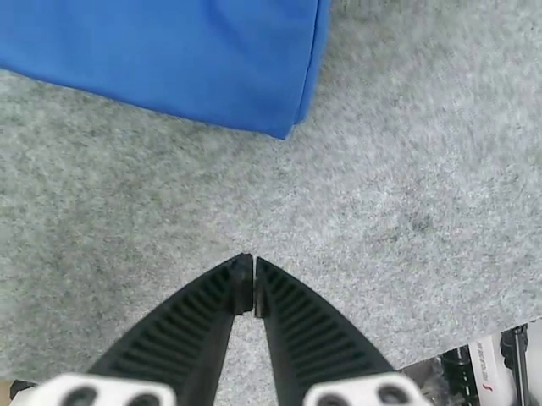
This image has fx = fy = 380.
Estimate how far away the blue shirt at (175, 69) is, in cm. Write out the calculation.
True size: about 14.1 cm
Endpoints: (7, 69), (318, 69)
Size in the image = 318 - 7 = 311 px
Distance from the camera = focal length * true size / size in the image = 380 * 14.1 / 311 = 17.2 cm
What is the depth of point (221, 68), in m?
0.18
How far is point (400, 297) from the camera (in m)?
0.26
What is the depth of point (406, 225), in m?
0.24
